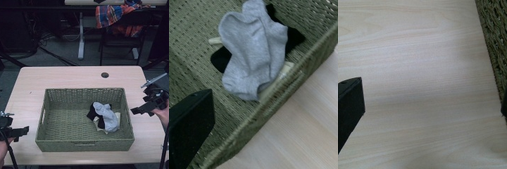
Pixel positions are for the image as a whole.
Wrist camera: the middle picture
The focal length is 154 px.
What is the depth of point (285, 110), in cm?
26.6
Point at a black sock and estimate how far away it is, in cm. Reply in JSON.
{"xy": [221, 58], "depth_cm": 23.9}
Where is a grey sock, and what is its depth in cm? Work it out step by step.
Location: (251, 48)
Endpoints: (228, 50), (284, 50)
Apparent span = 284 - 228 = 56 px
Actual span: about 8.9 cm
Distance from the camera = focal length * actual span / apparent span = 154 * 8.9 / 56 = 24.5 cm
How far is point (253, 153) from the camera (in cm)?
25.9
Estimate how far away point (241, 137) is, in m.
0.175
